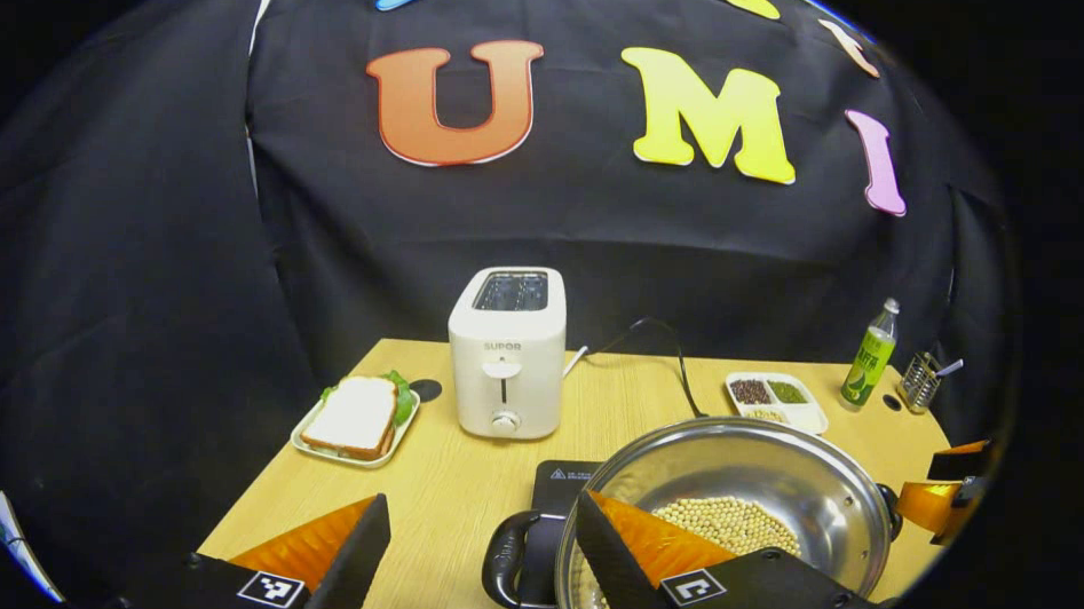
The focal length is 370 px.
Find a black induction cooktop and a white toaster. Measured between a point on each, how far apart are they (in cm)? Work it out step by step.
Black induction cooktop: pixel (561, 477), depth ≈ 28.7 cm
White toaster: pixel (506, 352), depth ≈ 32.2 cm
Offset across the image ≈ 12.9 cm
Depth offset = 32.2 - 28.7 = 3.5 cm
Straight-line distance = √(offset across the image² + depth offset²) = √(12.9² + 3.5²) = 13.4 cm
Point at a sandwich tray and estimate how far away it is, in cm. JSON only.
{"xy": [355, 417], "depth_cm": 36.8}
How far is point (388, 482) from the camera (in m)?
0.330
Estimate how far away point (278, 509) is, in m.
0.283
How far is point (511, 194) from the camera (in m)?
0.528
